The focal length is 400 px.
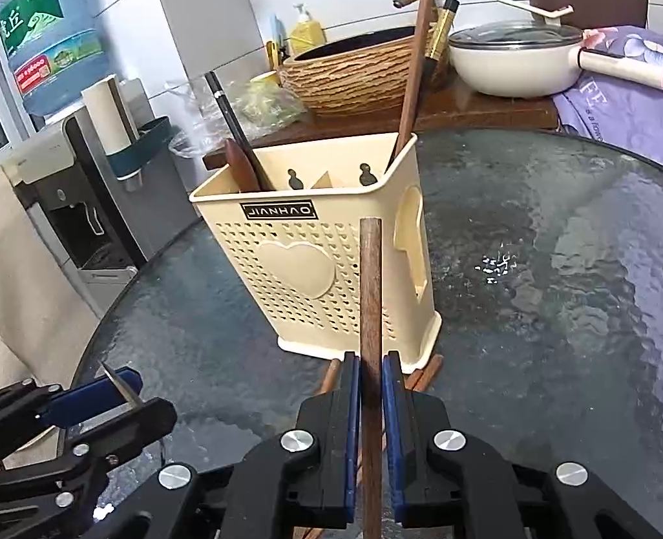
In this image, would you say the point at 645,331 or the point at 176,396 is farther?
the point at 176,396

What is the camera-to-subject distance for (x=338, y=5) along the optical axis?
972 mm

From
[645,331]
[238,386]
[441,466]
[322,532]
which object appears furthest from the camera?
[238,386]

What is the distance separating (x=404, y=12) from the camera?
0.93m

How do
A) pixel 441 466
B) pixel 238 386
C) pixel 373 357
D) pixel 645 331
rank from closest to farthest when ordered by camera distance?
pixel 441 466 < pixel 373 357 < pixel 645 331 < pixel 238 386

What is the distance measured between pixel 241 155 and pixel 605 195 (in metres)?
0.38

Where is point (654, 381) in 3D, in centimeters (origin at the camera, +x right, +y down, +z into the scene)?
(21.8, 8.0, 19.7)

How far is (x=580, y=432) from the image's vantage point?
19.8cm

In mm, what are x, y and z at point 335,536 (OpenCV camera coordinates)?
(-1, 160, 200)

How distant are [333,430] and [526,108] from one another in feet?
2.33

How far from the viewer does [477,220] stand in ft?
1.31

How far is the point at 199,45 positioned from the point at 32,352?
3.127ft

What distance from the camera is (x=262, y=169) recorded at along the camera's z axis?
0.29 meters

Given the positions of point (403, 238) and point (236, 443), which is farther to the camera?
point (236, 443)

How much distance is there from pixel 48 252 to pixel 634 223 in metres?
1.31

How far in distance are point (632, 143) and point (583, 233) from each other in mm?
343

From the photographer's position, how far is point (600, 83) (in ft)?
1.74

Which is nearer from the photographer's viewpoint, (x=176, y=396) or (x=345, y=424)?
(x=345, y=424)

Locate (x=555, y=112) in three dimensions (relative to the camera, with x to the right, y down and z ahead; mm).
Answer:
(394, -281, 588)

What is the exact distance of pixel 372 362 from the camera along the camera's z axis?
12.3 centimetres

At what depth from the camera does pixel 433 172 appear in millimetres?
508

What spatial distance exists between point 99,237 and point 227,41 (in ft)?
2.11

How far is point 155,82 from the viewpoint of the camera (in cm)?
86.6
